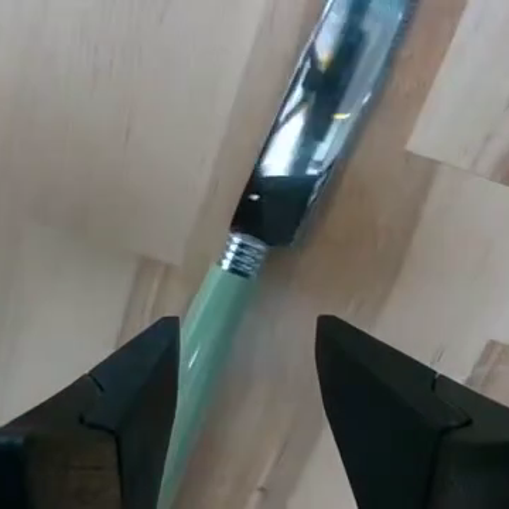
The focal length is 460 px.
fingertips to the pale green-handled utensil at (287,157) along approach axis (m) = 0.021
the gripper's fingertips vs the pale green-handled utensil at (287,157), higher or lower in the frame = lower
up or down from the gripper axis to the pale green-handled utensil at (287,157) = up
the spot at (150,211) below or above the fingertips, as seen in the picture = above
